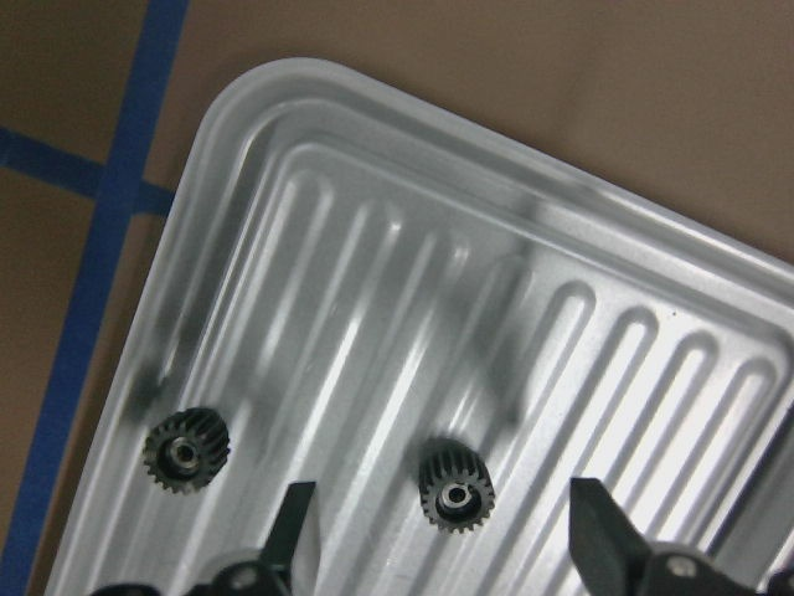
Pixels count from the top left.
**Question:** Along the gripper frame's vertical axis, how far is the metal tray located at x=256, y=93 from where the gripper points? Round it. Use a full sentence.
**Answer:** In the wrist camera image, the vertical offset of the metal tray from the gripper's pointing line is 0.11 m up.

**Question:** Does the metal tray appear on the left or right relative to the tool tip? Use a full sentence.
**Answer:** To center on the metal tray, the arm must translate left.

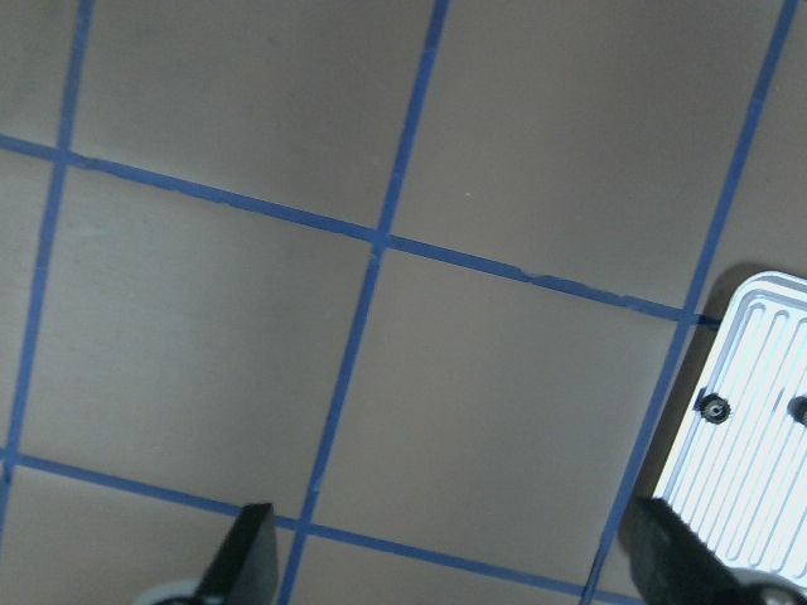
**Question:** Does the tray located at x=757, y=353 appear on the left or right relative to the tool tip? Use a full sentence.
**Answer:** To center on the tray located at x=757, y=353, the arm must translate right.

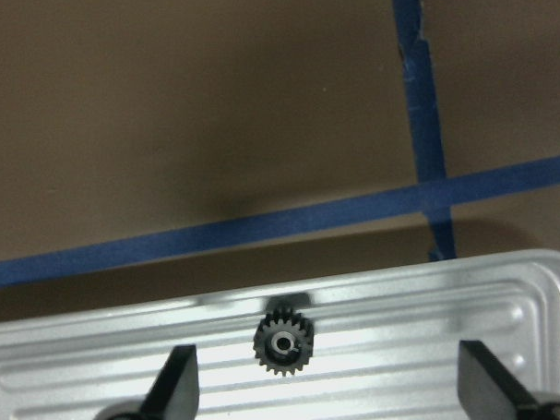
**Question:** Does the ribbed metal tray located at x=411, y=310 appear on the left or right relative to the tool tip? Use a full sentence.
**Answer:** To center on the ribbed metal tray located at x=411, y=310, the arm must translate right.

